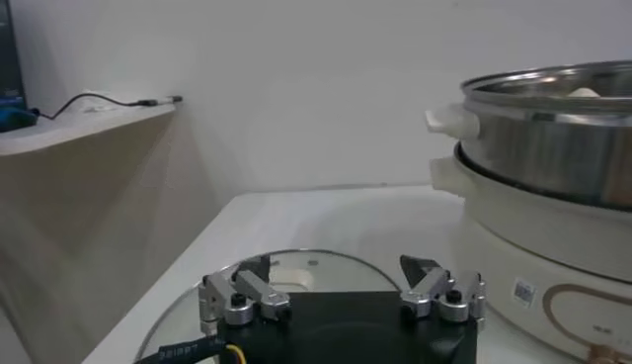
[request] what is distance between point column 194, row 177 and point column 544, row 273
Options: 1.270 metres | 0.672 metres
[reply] 0.672 metres
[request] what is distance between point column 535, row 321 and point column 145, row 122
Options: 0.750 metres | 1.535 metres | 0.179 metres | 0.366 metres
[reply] 0.750 metres
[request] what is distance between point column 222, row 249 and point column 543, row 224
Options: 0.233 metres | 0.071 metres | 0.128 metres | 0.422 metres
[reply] 0.422 metres
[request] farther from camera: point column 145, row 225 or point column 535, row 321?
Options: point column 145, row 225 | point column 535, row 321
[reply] point column 145, row 225
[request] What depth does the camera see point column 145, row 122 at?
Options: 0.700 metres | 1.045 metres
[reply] 0.700 metres
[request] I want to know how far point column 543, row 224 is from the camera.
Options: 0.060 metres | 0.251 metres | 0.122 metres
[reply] 0.251 metres
